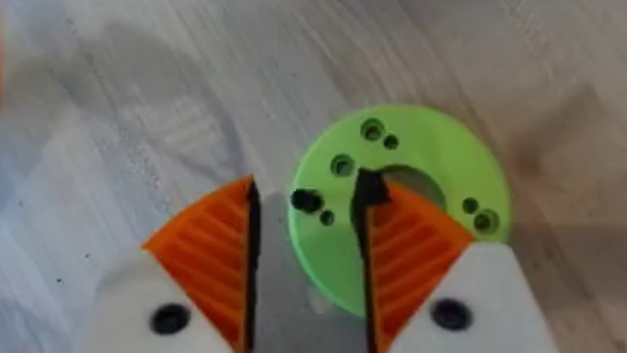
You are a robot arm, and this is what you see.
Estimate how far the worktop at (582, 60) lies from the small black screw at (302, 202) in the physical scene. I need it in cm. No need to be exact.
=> 14
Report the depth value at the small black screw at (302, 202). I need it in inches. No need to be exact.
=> 9
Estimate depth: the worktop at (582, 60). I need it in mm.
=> 249
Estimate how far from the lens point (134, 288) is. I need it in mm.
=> 166
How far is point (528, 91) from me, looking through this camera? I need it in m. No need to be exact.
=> 0.25
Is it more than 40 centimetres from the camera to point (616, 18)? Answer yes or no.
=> No
